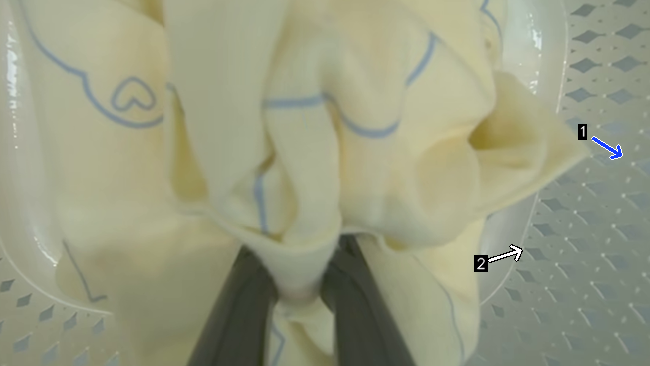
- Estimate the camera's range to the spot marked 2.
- 20.9 centimetres
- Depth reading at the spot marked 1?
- 19.7 centimetres
